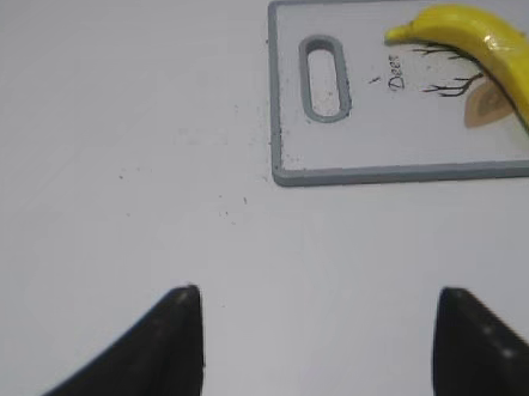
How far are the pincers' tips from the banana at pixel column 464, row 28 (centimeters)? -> 44.0 centimetres
